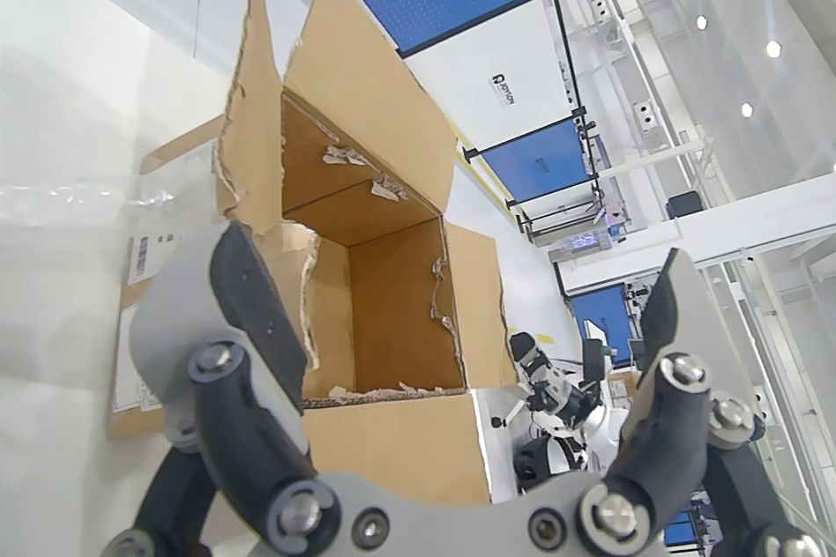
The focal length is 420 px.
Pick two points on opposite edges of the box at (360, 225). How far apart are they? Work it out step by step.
Physical size ≈ 45.5 cm
Edges: (141, 182), (496, 253)
Size in pixels = √((496 − 141)² + (253 − 182)²) = 362 px
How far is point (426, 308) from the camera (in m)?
0.55
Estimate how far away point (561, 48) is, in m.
2.86
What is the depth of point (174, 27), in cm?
120.8
